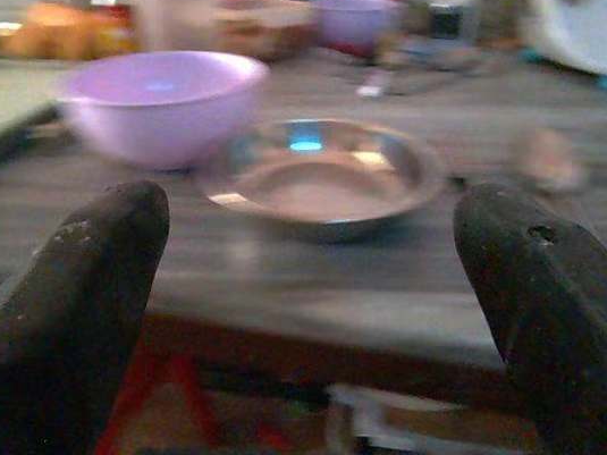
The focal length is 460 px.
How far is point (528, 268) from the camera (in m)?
0.072
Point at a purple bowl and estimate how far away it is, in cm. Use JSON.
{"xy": [151, 109], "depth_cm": 28.4}
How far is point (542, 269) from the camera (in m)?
0.068
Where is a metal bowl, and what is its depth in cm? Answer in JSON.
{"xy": [328, 179], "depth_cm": 31.8}
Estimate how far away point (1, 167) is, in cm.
36.1
